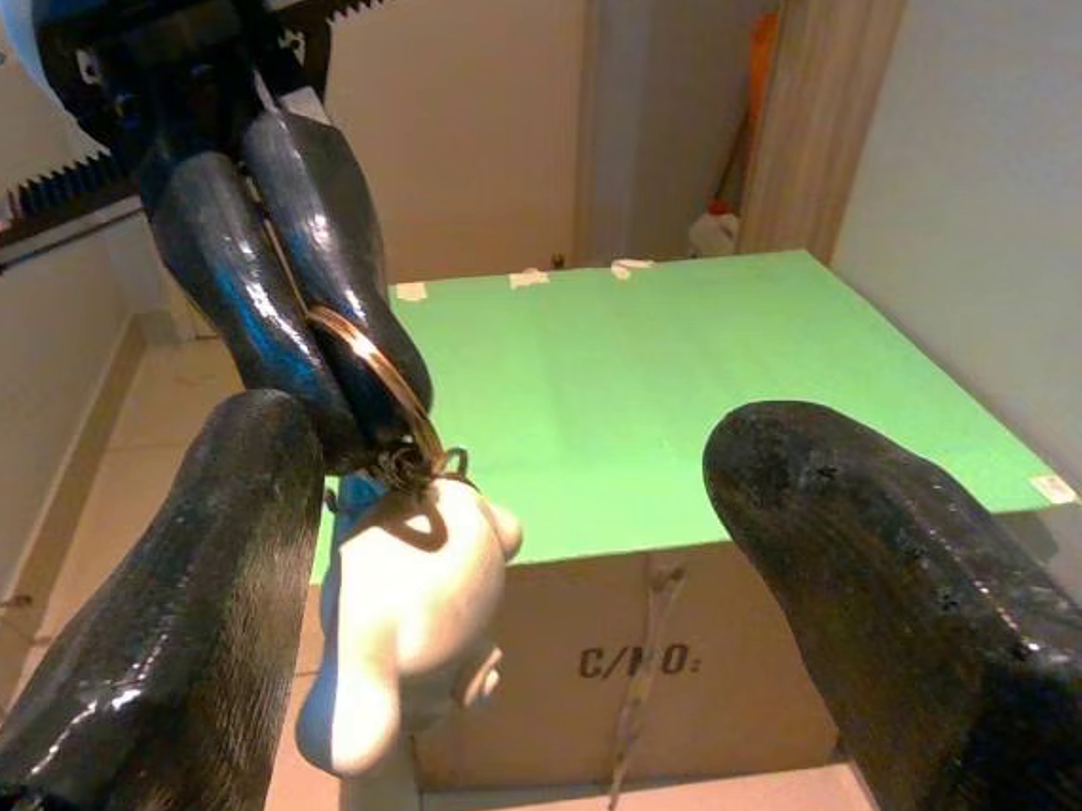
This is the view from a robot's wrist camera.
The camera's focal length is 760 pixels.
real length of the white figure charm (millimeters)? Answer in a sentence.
I'd put the white figure charm at 37 mm.
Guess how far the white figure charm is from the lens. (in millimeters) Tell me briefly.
Estimated at 102 mm.
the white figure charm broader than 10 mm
yes
